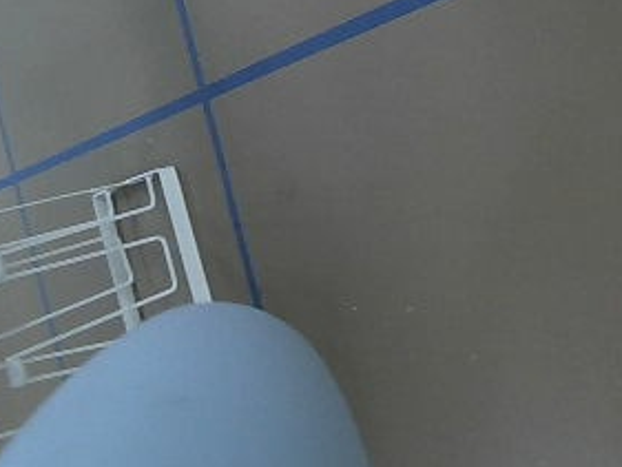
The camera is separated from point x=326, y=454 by 15.2 cm.
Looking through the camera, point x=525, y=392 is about 54.2 cm away.
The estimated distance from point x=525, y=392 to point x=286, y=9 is 26.7 cm.
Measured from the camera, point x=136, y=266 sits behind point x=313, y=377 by 69.4 cm.
